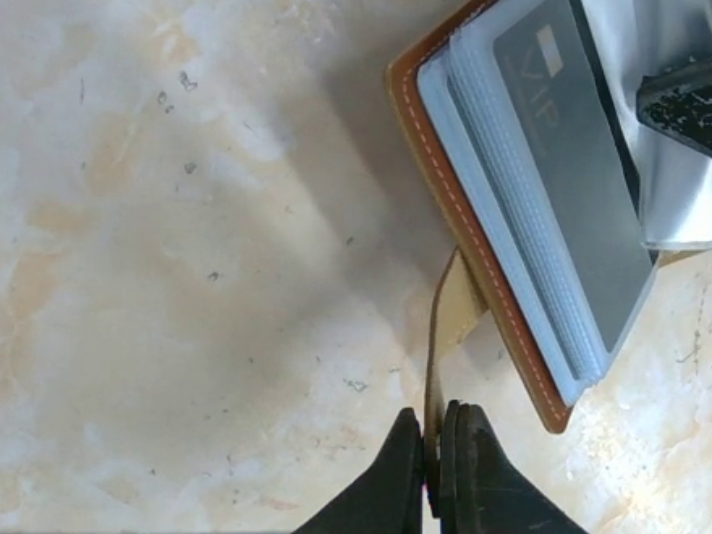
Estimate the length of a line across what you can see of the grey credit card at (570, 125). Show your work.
Actual size ≈ 8.0 cm
Edges: (530, 11), (635, 305)
Size in the image = √((635 - 530)² + (305 - 11)²) = 312 px
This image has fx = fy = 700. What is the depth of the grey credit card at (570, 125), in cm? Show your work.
Depth = focal length · actual size / size in the image = 700 · 8.0 / 312 = 17.9 cm
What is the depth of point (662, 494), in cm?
26.8
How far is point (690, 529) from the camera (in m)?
0.281
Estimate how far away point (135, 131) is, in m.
0.155
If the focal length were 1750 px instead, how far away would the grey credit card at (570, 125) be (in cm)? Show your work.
Depth = focal length · actual size / size in the image = 1750 · 8.0 / 312 = 44.9 cm
